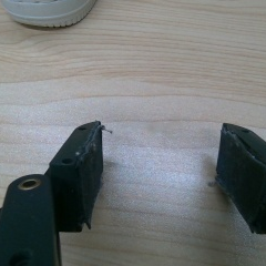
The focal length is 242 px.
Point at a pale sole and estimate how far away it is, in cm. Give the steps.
Location: (48, 11)
Endpoints: (9, 13), (86, 13)
Size in pixels = 86 − 9 = 77 px
Physical size ≈ 4.8 cm
Distance from the camera = focal length × physical size ÷ size in pixels = 242 × 4.8 ÷ 77 = 15.1 cm
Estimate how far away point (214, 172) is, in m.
0.109
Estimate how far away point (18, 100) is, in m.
0.127
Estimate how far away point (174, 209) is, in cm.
10.1
